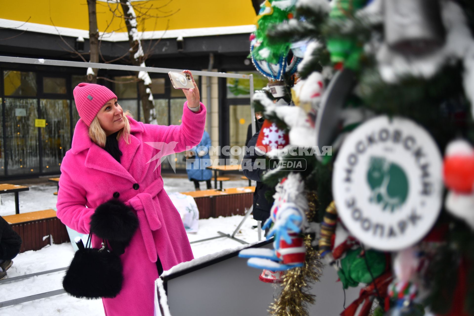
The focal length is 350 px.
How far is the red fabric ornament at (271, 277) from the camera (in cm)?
115.9
